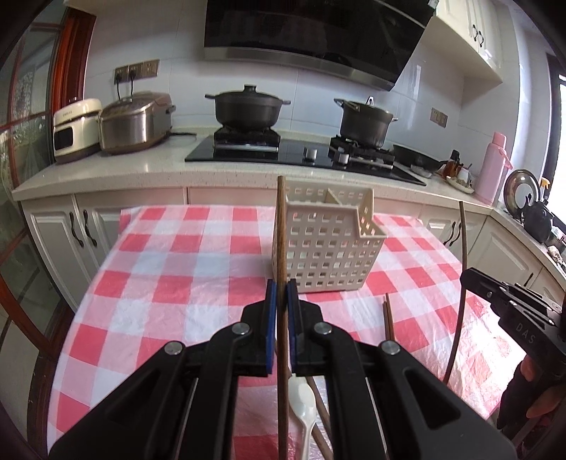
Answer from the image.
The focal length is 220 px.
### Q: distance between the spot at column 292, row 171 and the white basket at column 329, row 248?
About 306 millimetres apart.

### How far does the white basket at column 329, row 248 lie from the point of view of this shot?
It's about 272 millimetres away.

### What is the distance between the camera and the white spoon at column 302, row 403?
178 millimetres.

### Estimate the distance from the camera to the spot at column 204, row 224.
It's 449 millimetres away.

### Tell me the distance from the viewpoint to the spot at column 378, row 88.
It's 860 millimetres away.

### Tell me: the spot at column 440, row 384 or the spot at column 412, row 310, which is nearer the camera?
Pretty sure it's the spot at column 440, row 384.

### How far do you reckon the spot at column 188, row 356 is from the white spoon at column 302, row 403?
188 millimetres or so.

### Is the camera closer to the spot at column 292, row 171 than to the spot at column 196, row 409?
no

